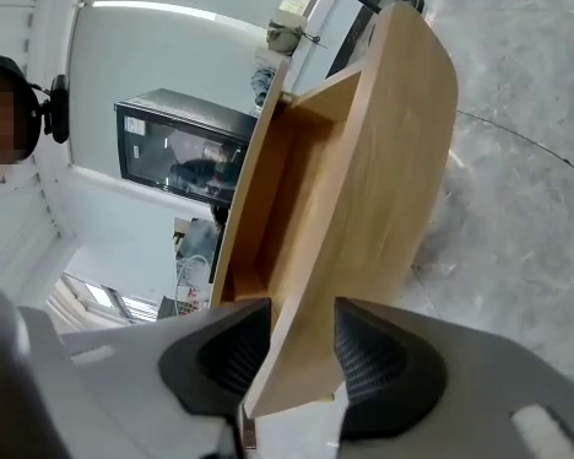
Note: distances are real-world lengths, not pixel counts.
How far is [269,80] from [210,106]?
53.1 centimetres

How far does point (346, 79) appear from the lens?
135 mm

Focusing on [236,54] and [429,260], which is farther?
[236,54]

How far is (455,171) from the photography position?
0.33 m

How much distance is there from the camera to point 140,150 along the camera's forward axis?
65.7 cm

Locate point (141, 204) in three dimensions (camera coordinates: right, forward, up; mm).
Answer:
(-1477, 1621, 218)

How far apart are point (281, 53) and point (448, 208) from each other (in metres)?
1.30

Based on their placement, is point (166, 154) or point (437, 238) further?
point (166, 154)

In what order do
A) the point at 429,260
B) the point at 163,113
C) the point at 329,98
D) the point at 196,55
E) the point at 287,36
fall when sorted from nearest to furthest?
1. the point at 329,98
2. the point at 429,260
3. the point at 163,113
4. the point at 287,36
5. the point at 196,55

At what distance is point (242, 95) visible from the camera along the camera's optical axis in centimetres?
121.2

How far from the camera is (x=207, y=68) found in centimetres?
104.4

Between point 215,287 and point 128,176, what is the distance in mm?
889

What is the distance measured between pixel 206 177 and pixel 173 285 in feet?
8.11

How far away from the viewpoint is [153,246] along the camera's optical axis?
200.5 cm

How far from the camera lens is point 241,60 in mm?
1037

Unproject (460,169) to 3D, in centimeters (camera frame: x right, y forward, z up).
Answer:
(41.0, 31.9, 13.0)

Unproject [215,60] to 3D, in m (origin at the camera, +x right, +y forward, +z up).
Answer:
(-0.564, 1.013, 1.233)

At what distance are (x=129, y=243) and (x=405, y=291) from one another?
8.952ft

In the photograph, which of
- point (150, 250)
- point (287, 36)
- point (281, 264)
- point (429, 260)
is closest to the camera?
point (281, 264)

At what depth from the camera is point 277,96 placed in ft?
0.72

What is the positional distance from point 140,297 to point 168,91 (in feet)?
11.53

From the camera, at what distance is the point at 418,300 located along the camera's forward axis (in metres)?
0.39
